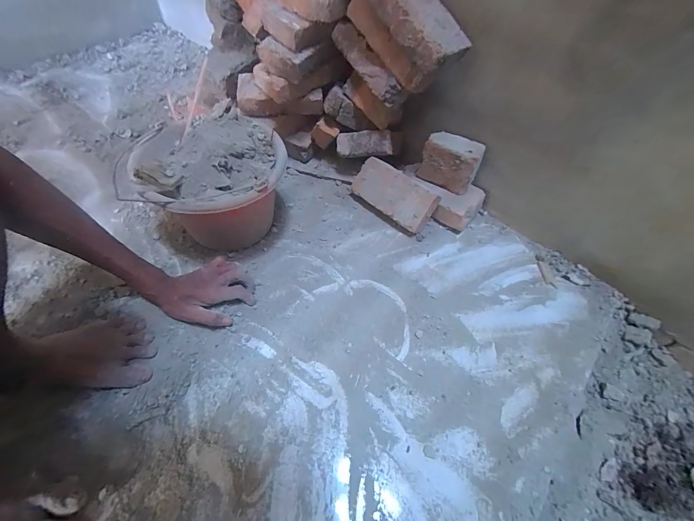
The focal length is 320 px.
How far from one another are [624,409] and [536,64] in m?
0.60

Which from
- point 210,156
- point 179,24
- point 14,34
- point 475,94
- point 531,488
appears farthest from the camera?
point 179,24

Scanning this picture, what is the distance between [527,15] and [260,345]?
0.65 meters

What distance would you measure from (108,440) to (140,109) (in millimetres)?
802

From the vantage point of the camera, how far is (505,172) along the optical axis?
2.043 feet

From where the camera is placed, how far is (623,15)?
0.41 metres

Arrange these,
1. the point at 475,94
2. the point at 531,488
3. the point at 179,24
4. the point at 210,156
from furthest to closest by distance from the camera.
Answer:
the point at 179,24 → the point at 475,94 → the point at 210,156 → the point at 531,488

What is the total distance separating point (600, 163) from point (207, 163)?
0.62 metres

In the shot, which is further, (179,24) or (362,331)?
(179,24)

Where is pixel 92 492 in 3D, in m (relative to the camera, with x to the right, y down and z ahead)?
(-0.307, 0.281, 0.391)

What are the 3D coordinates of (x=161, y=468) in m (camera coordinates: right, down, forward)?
(-0.240, 0.268, 0.418)

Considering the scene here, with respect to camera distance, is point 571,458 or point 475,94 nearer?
point 571,458

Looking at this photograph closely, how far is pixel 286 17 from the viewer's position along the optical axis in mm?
546

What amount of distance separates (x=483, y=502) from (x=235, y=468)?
0.32 meters

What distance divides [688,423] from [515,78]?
2.198 ft

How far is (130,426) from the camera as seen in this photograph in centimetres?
44.0

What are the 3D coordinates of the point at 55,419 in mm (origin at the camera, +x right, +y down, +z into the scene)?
(-395, 215, 439)

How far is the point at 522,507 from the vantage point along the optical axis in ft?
1.35

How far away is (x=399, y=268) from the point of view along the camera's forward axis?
612mm

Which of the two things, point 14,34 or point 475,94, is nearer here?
point 475,94

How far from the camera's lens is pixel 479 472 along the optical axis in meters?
0.43

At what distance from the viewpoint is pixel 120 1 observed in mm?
992

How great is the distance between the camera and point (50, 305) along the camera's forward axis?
0.53 metres
